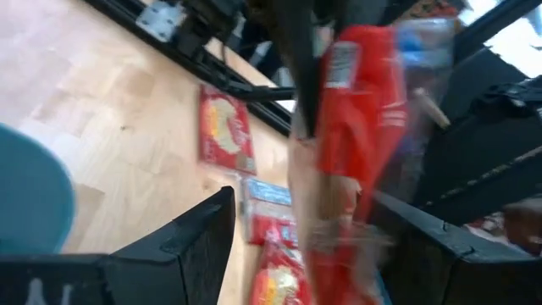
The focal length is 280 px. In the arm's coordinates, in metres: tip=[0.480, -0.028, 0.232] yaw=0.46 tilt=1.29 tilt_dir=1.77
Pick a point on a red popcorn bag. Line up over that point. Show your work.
Red popcorn bag: at (226, 152)
Spot straight below the gripper: below the picture
Offset right in the picture ≈ 0.071 m
Offset up in the picture ≈ 0.260 m
Picture right, in the arm's axes = (cos(yaw), sin(yaw)) = (cos(0.46), sin(0.46)) = (0.896, 0.444)
Picture up, in the arm's axes = (-sin(yaw), cos(yaw)) = (-0.444, 0.896)
Move = offset right × picture right + offset up × picture up = 0.071 × (0.896, 0.444) + 0.260 × (-0.444, 0.896) = (-0.052, 0.264) m
Goal = tip + move = (0.480, -0.028) + (-0.052, 0.264) = (0.428, 0.236) m
Distance to move = √((-0.052)² + 0.264²) = 0.269 m
Lined up before moving (within 0.02 m)? 0.269 ≥ 0.02, so no
